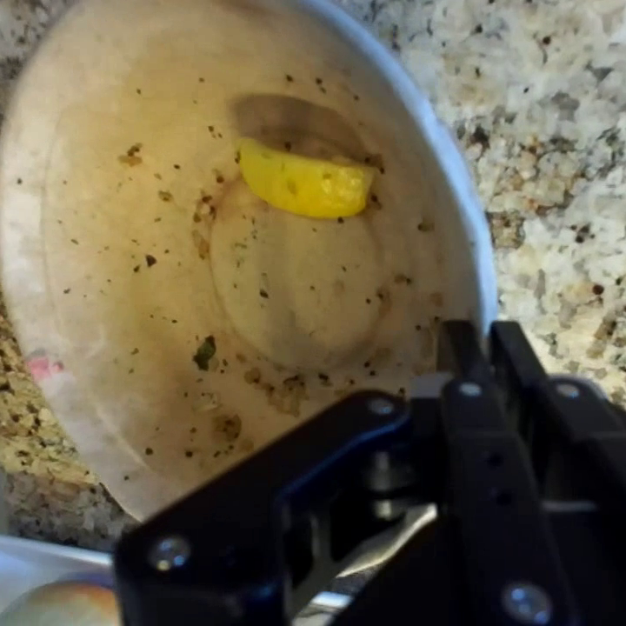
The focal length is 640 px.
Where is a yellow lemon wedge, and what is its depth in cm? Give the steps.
Position in the image: (316, 188)
Endpoints: (240, 168), (367, 198)
Apparent size = √((367 − 240)² + (198 − 168)²) = 130 px
True size ≈ 5.0 cm
Depth = focal length × true size / apparent size = 640 × 5.0 / 130 = 24.6 cm
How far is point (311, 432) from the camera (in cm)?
11.2
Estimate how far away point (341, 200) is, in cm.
23.6
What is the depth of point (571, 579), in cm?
8.2
